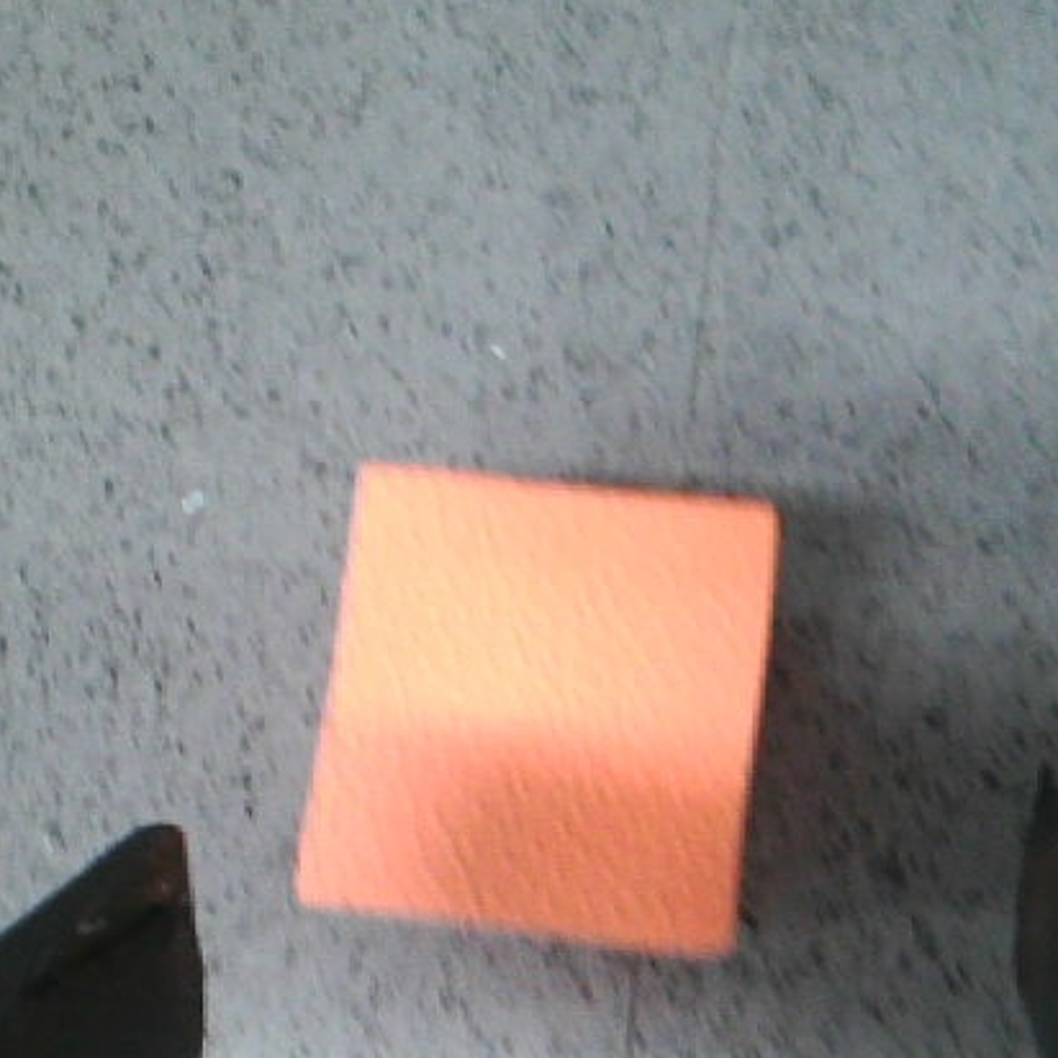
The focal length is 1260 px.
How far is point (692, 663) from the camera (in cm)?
17.4
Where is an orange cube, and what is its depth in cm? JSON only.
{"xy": [532, 766], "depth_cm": 17.2}
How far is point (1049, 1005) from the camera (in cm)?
11.0
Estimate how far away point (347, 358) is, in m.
0.252
